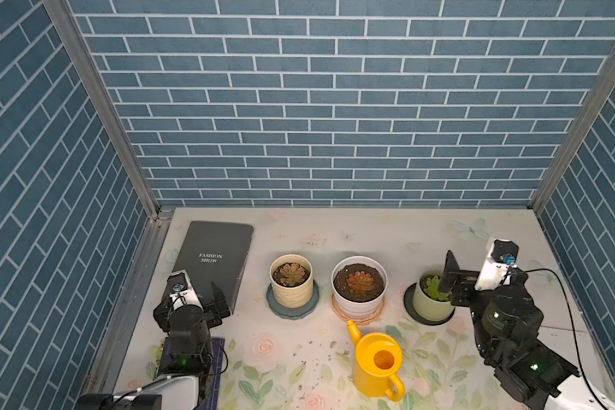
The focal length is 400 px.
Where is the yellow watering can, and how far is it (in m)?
(378, 355), 0.812 m
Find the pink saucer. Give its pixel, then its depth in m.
(378, 315), 0.992 m
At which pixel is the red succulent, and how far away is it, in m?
(361, 282), 0.935 m
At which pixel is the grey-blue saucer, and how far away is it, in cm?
(290, 313), 99.1 cm
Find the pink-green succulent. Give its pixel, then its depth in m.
(288, 274), 0.968 m
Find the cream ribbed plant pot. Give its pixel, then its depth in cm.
(291, 274), 96.7 cm
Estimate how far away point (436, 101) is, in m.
1.004
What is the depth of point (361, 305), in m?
0.912
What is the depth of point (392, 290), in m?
1.040
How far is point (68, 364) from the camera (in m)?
0.871
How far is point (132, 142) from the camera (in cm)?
109.1
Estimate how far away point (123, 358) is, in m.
0.929
